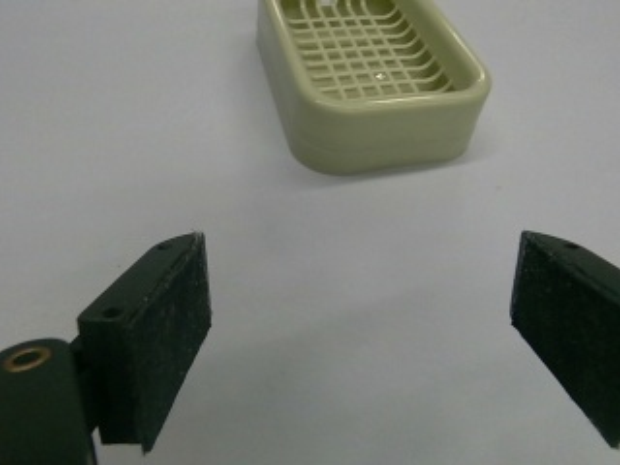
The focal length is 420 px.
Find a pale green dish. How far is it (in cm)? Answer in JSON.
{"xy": [378, 76], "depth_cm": 20.0}
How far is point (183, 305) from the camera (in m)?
0.084
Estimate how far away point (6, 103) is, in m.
0.191
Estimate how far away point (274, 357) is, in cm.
13.4
